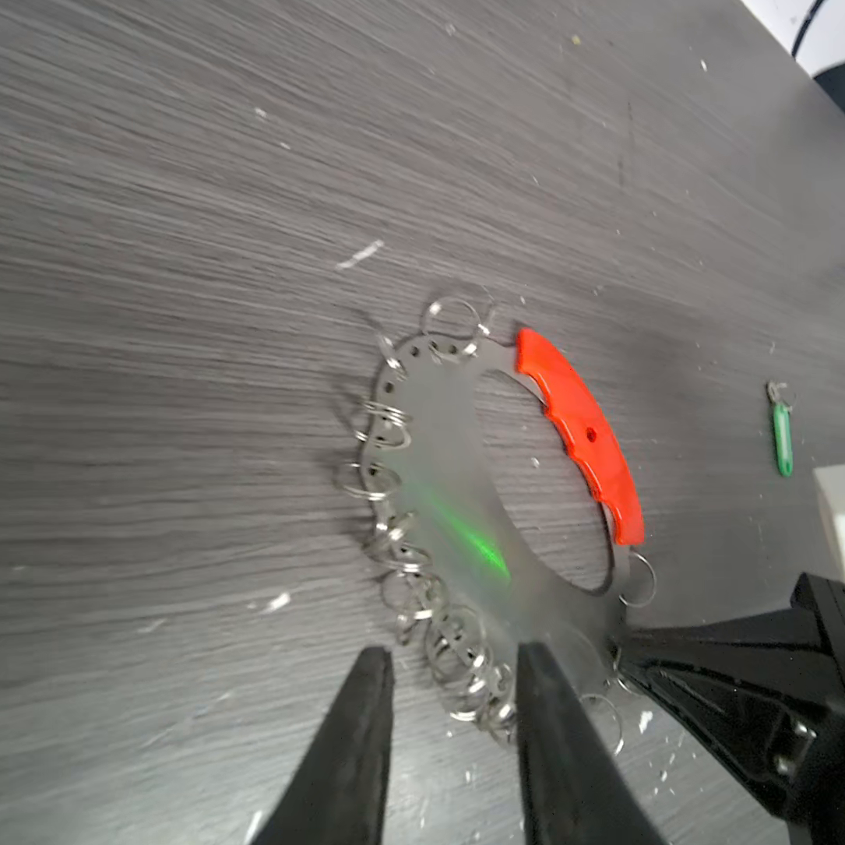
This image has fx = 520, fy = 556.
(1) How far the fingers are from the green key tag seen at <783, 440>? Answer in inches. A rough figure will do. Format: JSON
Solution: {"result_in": 14}
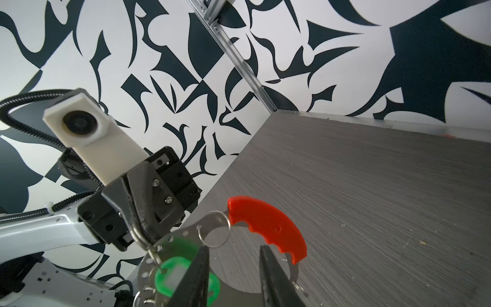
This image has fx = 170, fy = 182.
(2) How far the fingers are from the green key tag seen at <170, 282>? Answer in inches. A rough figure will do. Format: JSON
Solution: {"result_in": 2}
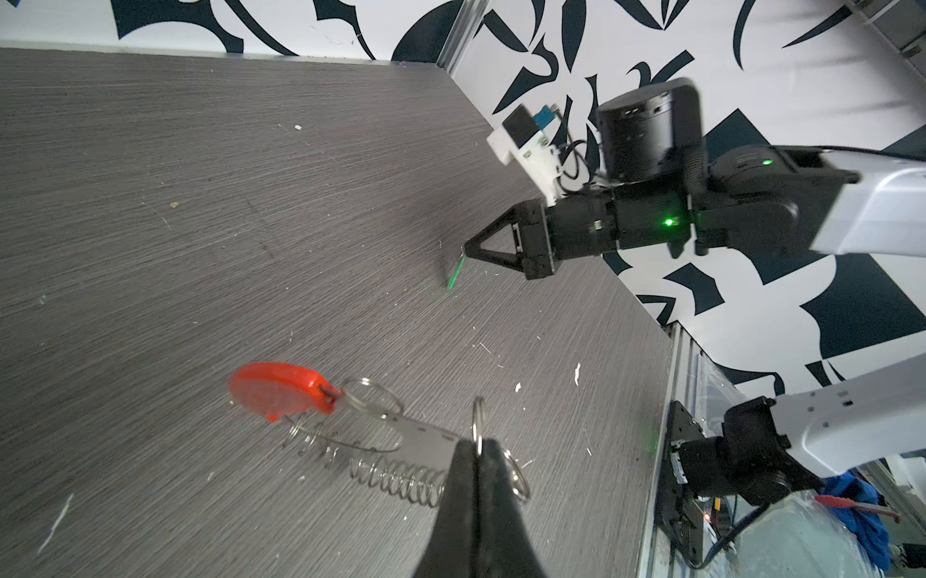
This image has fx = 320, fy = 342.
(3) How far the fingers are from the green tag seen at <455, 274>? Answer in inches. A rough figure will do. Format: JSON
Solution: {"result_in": 13}
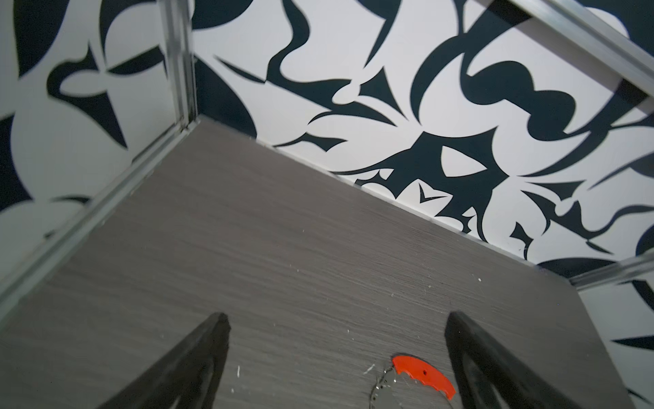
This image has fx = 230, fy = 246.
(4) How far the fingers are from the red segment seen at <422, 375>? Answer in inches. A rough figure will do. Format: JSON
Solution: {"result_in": 15}
